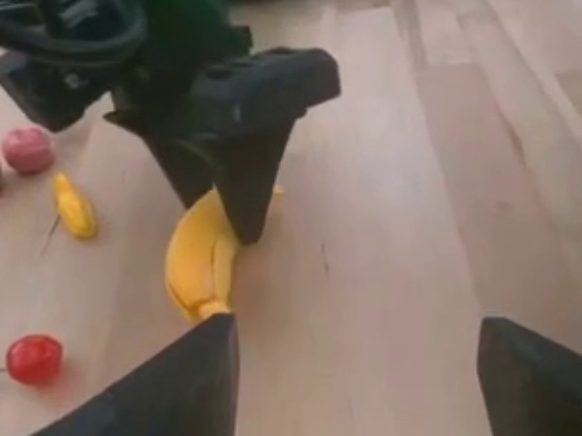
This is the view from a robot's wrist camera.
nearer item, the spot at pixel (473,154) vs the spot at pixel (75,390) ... The spot at pixel (75,390)
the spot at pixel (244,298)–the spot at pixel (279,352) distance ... 40 millimetres
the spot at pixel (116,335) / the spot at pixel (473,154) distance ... 236 millimetres
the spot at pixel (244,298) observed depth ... 325 millimetres
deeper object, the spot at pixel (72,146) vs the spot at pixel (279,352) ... The spot at pixel (72,146)
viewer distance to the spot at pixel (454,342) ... 288 millimetres
